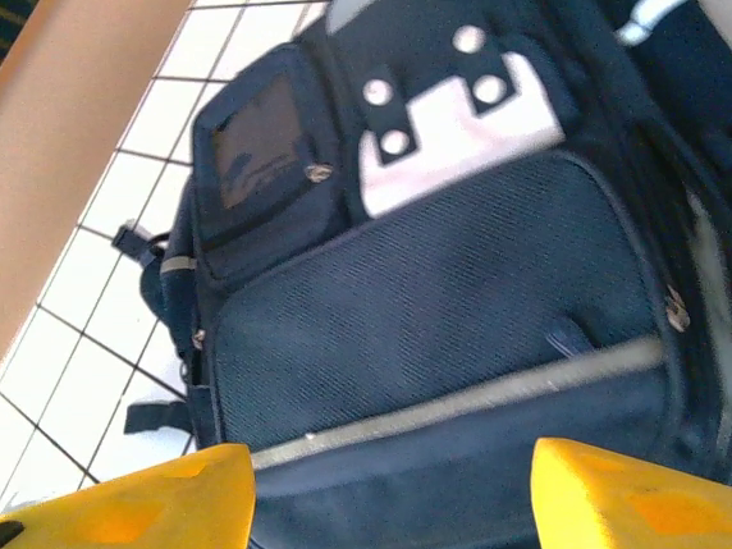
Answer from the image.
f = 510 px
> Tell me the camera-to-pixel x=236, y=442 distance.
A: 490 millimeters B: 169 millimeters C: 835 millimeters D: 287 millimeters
D
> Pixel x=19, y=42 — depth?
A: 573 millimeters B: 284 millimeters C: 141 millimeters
A
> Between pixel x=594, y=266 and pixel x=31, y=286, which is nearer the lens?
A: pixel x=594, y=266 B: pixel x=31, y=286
A
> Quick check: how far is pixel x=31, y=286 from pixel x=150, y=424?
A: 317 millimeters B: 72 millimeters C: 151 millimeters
A
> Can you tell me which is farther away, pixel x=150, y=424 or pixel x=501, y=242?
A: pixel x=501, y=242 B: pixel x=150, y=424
B
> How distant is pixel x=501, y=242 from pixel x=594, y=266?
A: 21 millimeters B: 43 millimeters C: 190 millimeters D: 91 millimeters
B
